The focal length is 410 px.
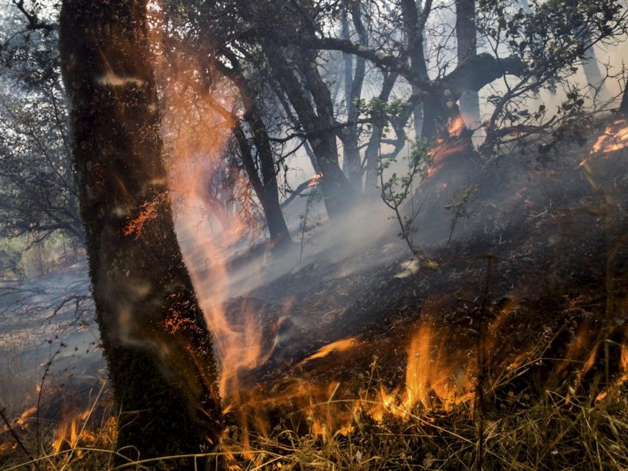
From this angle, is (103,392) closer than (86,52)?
No

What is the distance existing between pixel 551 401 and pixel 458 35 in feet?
36.8

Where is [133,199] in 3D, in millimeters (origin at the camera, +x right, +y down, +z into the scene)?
(-1141, -225, 2582)

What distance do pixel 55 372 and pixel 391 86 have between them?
11.1 meters

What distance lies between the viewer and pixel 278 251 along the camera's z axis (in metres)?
11.4

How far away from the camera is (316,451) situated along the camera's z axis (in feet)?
7.51

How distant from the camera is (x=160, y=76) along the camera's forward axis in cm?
739

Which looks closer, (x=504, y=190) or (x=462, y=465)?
(x=462, y=465)

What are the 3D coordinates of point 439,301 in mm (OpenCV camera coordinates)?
(1342, 702, 4312)

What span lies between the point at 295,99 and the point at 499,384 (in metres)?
8.81

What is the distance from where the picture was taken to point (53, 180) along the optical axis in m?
9.68

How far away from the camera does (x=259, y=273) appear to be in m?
10.9

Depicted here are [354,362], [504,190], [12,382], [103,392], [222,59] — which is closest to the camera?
[354,362]

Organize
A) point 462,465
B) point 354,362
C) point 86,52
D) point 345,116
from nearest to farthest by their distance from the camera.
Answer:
point 462,465, point 86,52, point 354,362, point 345,116

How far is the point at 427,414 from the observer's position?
2381mm

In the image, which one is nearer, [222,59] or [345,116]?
[222,59]

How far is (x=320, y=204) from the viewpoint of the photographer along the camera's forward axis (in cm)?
1979

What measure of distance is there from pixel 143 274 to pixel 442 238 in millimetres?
6068

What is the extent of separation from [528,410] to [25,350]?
11.3 meters

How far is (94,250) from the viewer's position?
2.61 meters

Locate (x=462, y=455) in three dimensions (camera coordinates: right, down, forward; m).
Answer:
(0.80, 1.18, 2.16)

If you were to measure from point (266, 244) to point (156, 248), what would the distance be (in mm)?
9584

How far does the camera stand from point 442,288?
479 centimetres
